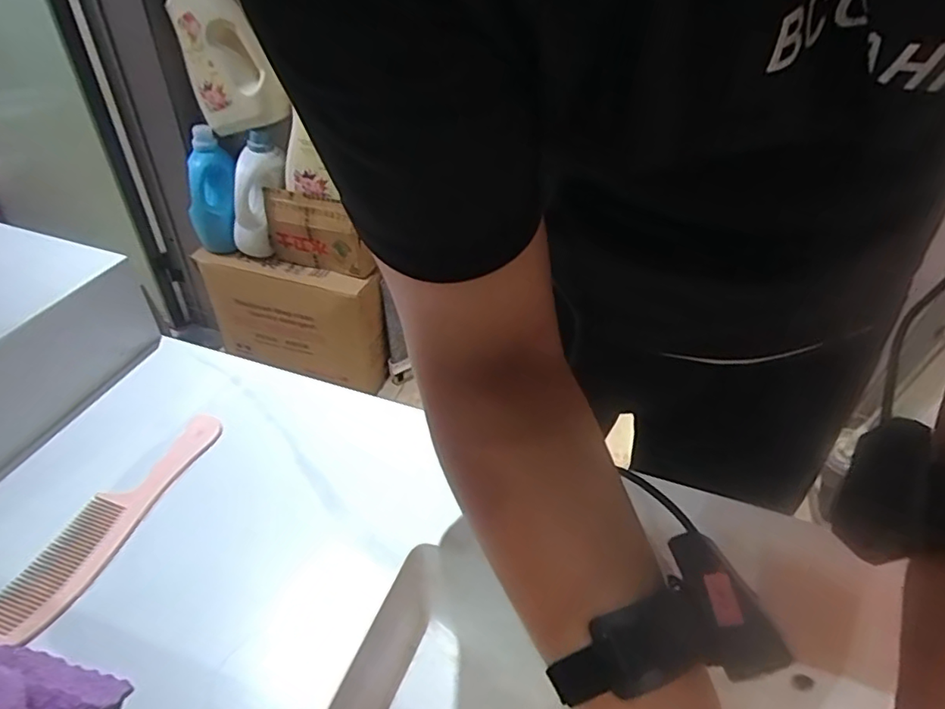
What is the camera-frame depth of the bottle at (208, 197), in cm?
141.5
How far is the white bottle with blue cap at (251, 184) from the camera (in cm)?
138.6
